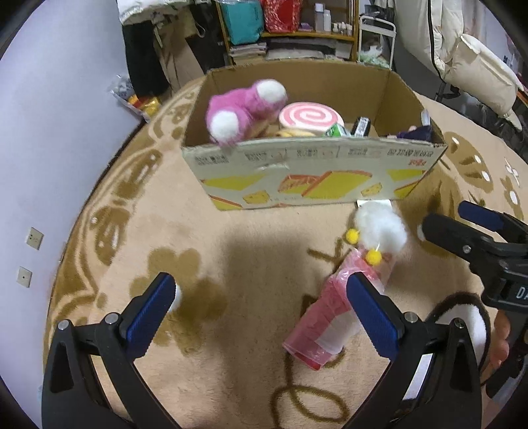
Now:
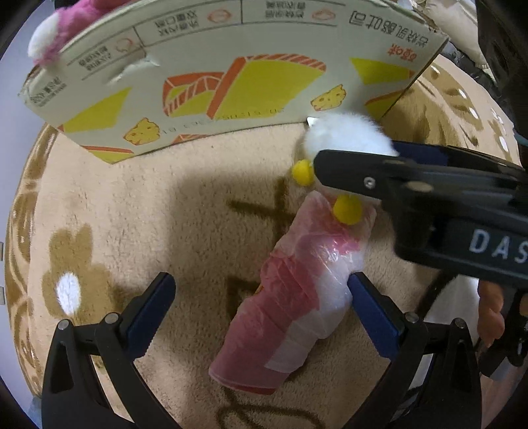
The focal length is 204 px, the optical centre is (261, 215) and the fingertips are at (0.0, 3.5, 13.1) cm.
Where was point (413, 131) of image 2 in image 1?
[427, 204]
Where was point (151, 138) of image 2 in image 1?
[260, 201]
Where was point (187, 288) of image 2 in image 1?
[276, 299]
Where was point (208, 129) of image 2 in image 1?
[297, 202]
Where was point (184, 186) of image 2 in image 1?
[278, 235]
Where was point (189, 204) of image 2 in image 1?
[282, 247]
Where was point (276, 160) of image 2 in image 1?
[336, 226]
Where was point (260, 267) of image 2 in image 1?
[321, 288]
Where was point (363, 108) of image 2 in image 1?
[392, 194]
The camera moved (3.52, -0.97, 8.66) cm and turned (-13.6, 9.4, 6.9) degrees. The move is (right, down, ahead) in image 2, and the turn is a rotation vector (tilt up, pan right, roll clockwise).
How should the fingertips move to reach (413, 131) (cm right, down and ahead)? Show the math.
Match in image 1: (427, 204)
Lens distortion: too large to triangulate
Depth by eye: about 14.7 cm
Right of the camera: about 15.1 cm
Down from the camera: about -8.3 cm
Offset = (right, down, depth) - fingertips = (15.1, -8.3, 14.7) - (0.0, 3.5, 13.1) = (15.1, -11.8, 1.6) cm
Between the fingers? no
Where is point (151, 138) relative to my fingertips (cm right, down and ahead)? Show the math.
Match in image 1: (260, 201)
Lens distortion: too large to triangulate
Depth by eye: about 12.0 cm
Right of the camera: about -7.6 cm
Down from the camera: about -5.3 cm
Offset = (right, down, depth) - fingertips = (-7.6, -5.3, 12.0) - (0.0, 3.5, 13.1) = (-7.6, -8.8, -1.1) cm
Between the fingers? no
